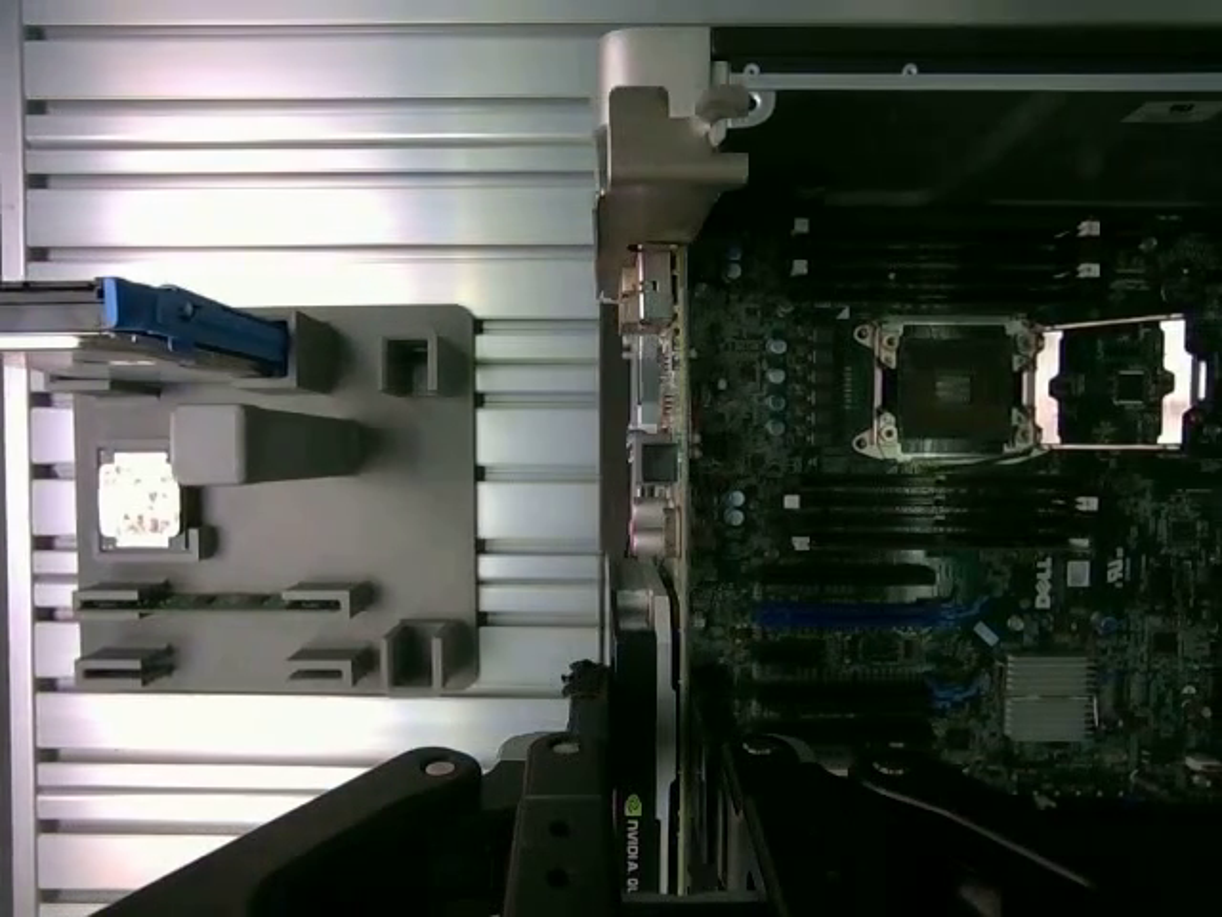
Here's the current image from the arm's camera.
Q: Check whether the cpu socket located at [951, 377] measures more than 6 centimeters from side to side.
A. No B. Yes
A: B
Q: What's the range from the camera to the motherboard located at [957, 421]?
A. 38.4 centimeters B. 18.2 centimeters C. 80.8 centimeters D. 8.7 centimeters
A: A
